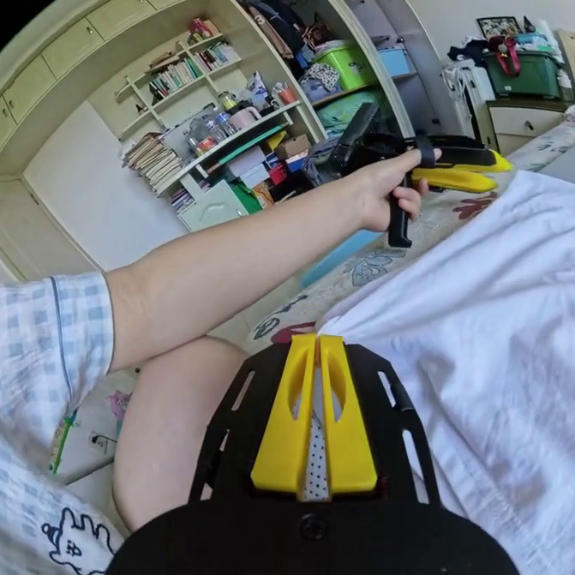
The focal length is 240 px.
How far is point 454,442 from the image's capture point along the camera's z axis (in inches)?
5.05

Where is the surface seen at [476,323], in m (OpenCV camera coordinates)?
(0.164, 0.023, 0.171)

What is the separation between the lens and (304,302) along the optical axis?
1.315ft

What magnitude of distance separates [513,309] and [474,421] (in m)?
0.109

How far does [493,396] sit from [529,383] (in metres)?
0.031

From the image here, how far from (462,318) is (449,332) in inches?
0.76

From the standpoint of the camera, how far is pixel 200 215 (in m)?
2.473

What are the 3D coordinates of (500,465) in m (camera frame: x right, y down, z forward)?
(0.147, 0.113, 0.092)

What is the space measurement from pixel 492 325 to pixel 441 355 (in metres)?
0.055

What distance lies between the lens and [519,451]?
88 millimetres

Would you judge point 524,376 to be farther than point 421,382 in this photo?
No

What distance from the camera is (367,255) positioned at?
1.341 ft

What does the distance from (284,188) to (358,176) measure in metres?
3.061

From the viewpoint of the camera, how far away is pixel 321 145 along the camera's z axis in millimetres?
1987

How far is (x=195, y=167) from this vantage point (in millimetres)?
2365

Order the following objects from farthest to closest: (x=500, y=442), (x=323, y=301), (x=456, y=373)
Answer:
(x=323, y=301) > (x=456, y=373) > (x=500, y=442)

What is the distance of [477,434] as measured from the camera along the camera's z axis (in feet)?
0.387

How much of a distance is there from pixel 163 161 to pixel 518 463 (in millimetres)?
3014

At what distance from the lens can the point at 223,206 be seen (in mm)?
2550

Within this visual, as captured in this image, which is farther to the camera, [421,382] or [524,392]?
[421,382]

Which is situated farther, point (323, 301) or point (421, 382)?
point (323, 301)

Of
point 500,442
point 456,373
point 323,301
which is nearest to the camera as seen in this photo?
point 500,442

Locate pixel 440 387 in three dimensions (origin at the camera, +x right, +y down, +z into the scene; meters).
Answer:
(0.123, 0.076, 0.159)
